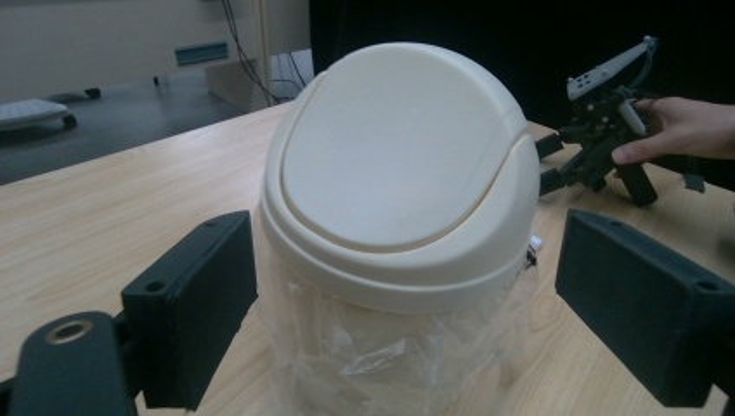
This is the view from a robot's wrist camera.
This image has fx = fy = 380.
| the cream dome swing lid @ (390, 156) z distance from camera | 156 millimeters |
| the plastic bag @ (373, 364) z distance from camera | 163 millimeters |
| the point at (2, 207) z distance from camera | 355 millimeters |
